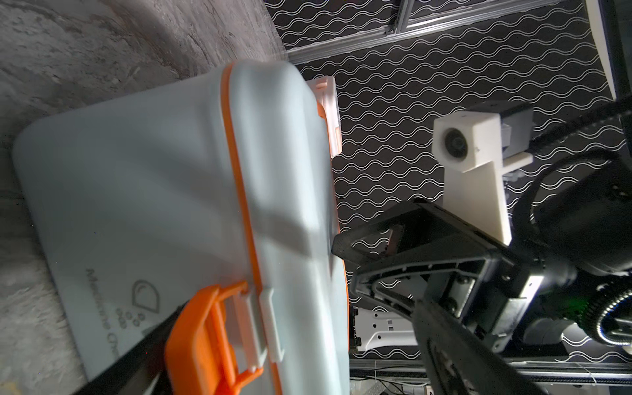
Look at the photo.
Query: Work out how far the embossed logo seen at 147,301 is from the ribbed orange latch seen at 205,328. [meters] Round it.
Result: 0.06 m
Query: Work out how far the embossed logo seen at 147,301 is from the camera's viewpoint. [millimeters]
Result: 112 mm
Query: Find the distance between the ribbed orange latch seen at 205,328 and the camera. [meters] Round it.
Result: 0.07 m
